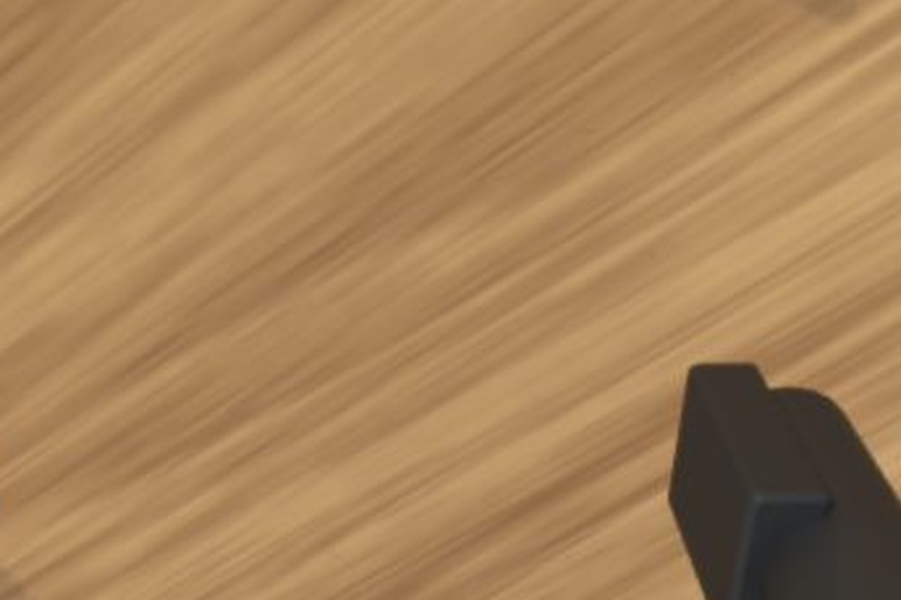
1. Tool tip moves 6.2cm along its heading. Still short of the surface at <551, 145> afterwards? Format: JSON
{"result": true}
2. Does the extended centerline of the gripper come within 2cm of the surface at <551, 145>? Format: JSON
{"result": false}
